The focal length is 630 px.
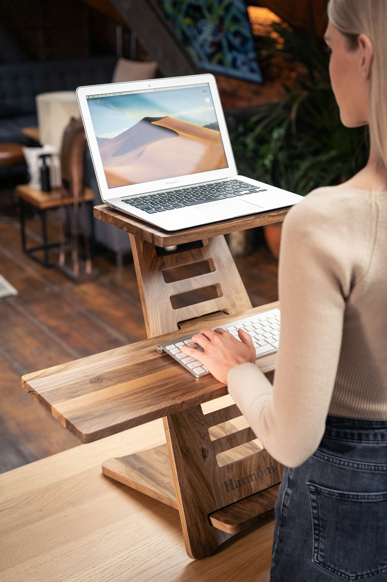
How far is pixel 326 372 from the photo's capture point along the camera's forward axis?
0.77 m

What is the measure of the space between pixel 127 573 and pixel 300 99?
2867mm

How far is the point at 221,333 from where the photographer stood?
1.14 meters

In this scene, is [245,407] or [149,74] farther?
[149,74]

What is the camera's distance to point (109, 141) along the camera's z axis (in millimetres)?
1266

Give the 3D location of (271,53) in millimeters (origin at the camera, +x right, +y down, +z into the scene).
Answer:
(472, -1440, 3803)

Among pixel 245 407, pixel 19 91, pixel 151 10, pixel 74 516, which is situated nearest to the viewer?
pixel 245 407

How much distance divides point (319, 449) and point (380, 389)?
0.48ft

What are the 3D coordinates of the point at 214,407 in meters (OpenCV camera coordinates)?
(0.08, 0.41, 2.20)

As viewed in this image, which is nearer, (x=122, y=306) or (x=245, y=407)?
(x=245, y=407)

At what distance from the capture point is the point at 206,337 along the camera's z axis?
1.14 m

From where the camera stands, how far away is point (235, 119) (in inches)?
155

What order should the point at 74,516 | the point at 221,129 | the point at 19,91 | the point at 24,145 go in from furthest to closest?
the point at 19,91 > the point at 24,145 > the point at 74,516 > the point at 221,129

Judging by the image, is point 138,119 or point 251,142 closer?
point 138,119

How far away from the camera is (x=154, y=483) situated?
67.4 inches

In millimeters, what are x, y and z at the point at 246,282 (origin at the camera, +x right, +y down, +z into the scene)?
(317, -51, 3736)

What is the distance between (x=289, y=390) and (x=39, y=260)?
11.5ft

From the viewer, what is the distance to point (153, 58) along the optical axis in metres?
4.31

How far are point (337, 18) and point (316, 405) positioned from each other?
47 centimetres

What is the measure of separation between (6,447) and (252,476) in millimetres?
1165

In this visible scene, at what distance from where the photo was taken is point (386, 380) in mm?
856

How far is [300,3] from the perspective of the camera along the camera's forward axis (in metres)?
3.68

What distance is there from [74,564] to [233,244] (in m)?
2.87
